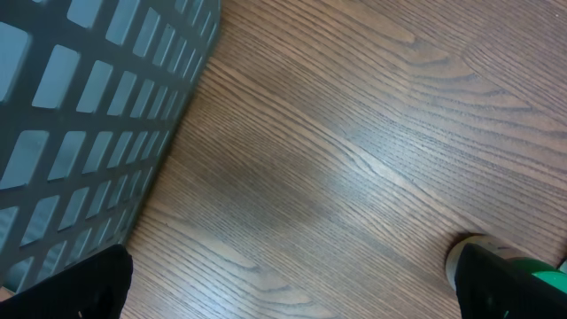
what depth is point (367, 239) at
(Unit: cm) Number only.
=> 29.6
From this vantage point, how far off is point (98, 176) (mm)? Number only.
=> 176
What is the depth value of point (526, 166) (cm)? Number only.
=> 28.0
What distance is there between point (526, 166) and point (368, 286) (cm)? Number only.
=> 19.8
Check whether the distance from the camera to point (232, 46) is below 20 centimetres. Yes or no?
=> no
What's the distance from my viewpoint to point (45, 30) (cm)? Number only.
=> 9.9
